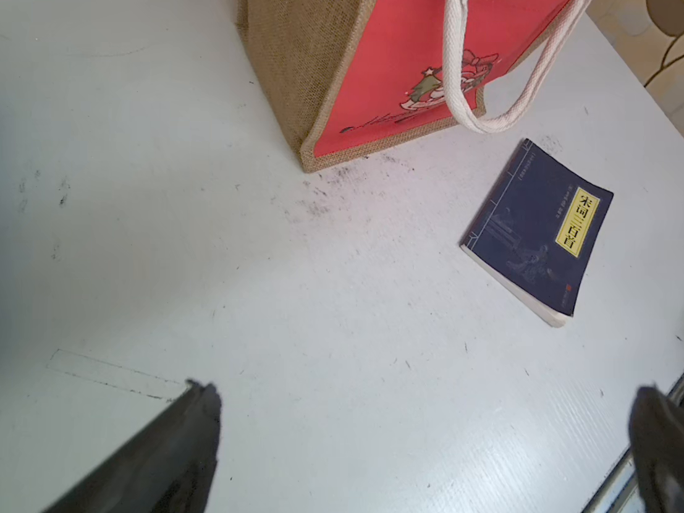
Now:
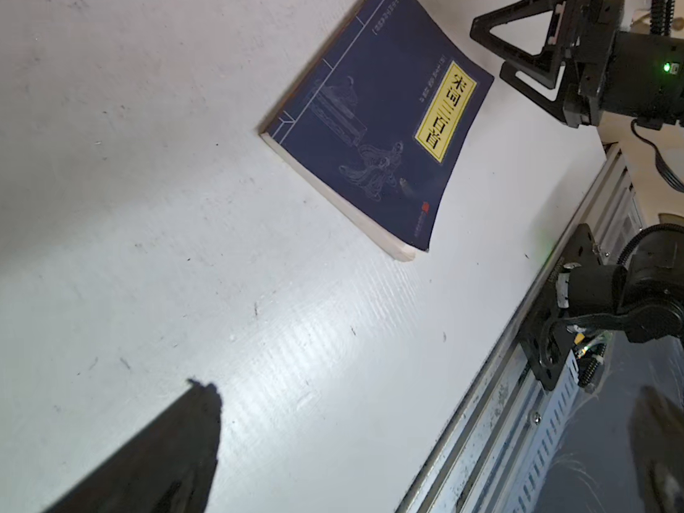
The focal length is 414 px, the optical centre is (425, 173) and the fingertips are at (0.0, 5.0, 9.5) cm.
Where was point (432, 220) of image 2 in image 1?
[574, 296]
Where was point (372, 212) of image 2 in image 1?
[531, 291]
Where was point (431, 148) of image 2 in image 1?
[568, 247]
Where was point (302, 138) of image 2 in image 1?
[482, 246]
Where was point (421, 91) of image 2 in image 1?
[557, 210]
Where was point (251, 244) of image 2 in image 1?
[460, 308]
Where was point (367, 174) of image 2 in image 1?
[524, 266]
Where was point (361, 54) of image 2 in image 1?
[513, 193]
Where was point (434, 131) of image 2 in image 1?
[569, 236]
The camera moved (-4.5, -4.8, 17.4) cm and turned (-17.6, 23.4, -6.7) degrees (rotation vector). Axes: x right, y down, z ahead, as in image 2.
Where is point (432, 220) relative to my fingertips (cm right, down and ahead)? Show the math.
Same point in image 1: (574, 296)
Lens distortion: small, but non-square pixels can throw off triangulation
Depth ≈ 31.3 cm
Right of the camera ≈ 0.5 cm
Down from the camera ≈ 3.4 cm
Offset = (right, down, depth) − fingertips = (0.5, 3.4, 31.3) − (0.0, 5.0, 9.5) = (0.5, -1.6, 21.8) cm
Between the fingers? no
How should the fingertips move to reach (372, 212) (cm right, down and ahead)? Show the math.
Same point in image 1: (531, 291)
Lens distortion: small, but non-square pixels can throw off triangulation
Depth ≈ 27.7 cm
Right of the camera ≈ -3.5 cm
Down from the camera ≈ 2.4 cm
Offset = (right, down, depth) − fingertips = (-3.5, 2.4, 27.7) − (0.0, 5.0, 9.5) = (-3.5, -2.6, 18.2) cm
Between the fingers? no
